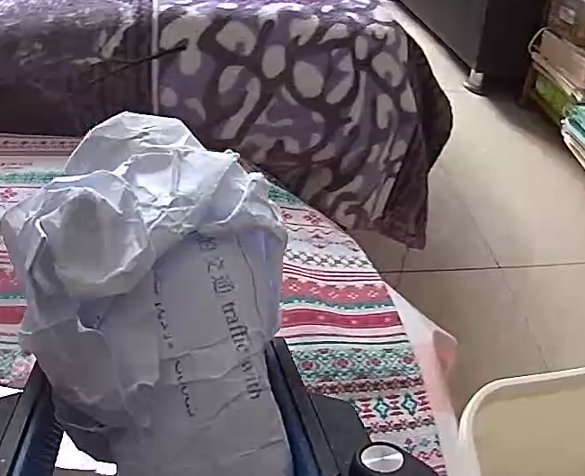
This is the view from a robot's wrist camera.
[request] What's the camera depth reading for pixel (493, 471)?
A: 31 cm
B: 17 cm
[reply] A
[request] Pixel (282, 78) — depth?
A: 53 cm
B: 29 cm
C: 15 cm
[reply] A
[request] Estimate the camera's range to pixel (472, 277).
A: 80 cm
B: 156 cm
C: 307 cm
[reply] A
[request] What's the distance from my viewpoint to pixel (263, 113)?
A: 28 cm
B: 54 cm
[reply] B
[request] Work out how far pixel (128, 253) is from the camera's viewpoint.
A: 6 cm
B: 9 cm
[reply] B
